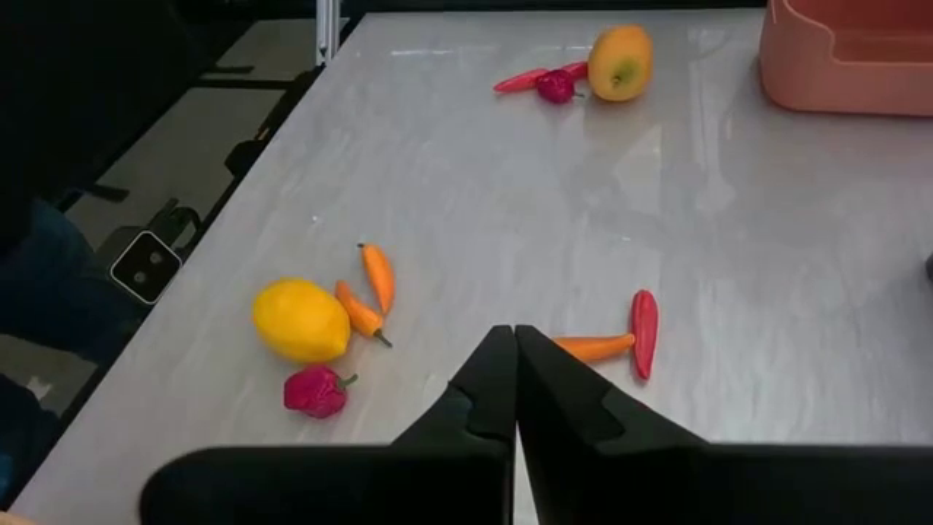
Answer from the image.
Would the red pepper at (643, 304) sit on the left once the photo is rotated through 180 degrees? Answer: Yes.
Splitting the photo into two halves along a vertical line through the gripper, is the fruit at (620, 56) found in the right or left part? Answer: Right.
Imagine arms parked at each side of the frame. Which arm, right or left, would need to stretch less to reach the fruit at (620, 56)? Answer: Right.
